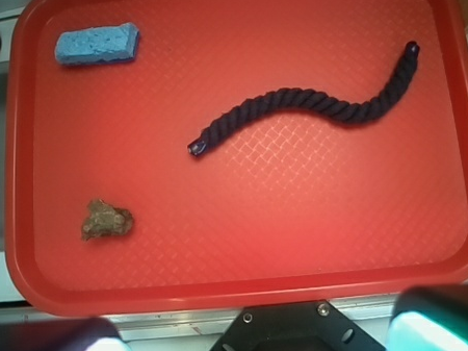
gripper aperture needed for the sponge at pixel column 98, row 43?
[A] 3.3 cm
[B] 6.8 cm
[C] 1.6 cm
A
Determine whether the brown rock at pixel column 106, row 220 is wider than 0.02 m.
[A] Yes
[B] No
A
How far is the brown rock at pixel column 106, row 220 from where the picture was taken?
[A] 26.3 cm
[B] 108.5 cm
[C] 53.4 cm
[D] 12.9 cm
A
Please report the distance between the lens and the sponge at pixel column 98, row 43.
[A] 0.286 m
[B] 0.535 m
A
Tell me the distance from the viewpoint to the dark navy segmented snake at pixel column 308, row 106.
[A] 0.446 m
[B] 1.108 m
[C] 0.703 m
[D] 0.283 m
D
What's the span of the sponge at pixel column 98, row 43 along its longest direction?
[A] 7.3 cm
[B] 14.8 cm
A
